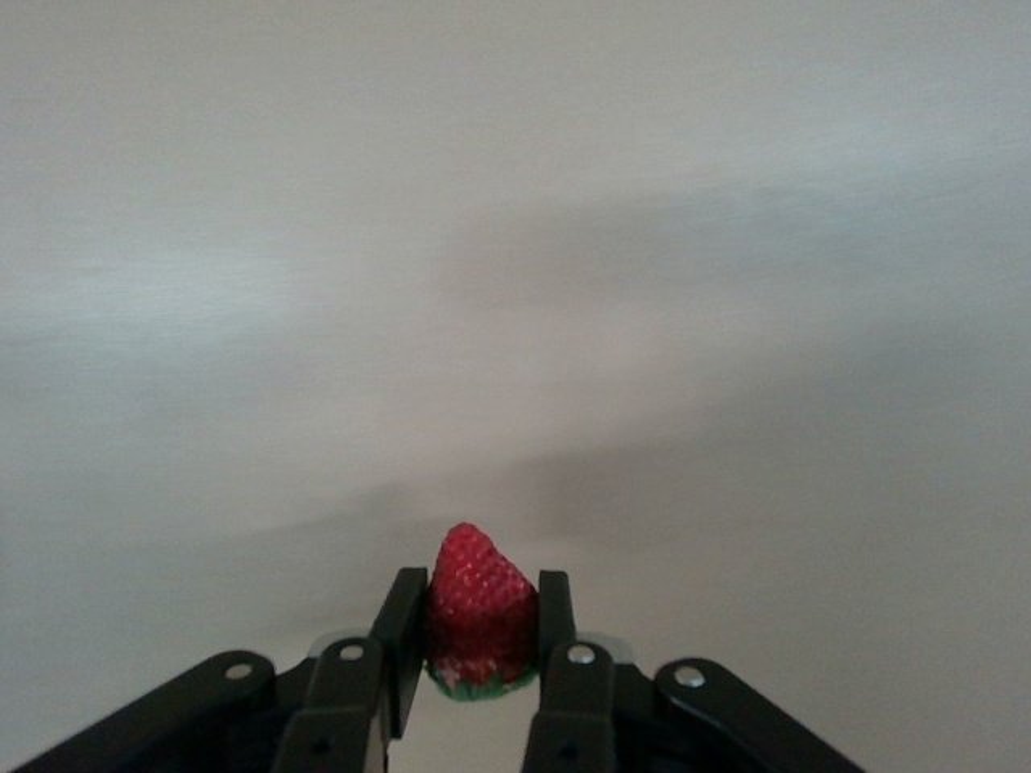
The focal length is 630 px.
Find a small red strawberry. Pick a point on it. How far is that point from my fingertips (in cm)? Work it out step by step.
Where the fingertips would meet: pixel (481, 629), depth ≈ 16.4 cm
Small red strawberry: pixel (480, 607), depth ≈ 14.1 cm
Ahead = object depth − fingertip depth = 14.1 − 16.4 = -2.3 cm
Right of the fingertips ≈ 0.1 cm
Down from the fingertips ≈ -1.4 cm
Straight-line distance = √(ahead² + right² + down²) = √((-2.3)² + 0.1² + (-1.4)²) = 2.7 cm
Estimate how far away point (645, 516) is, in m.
0.22
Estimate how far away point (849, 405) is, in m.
0.21
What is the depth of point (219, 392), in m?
0.20
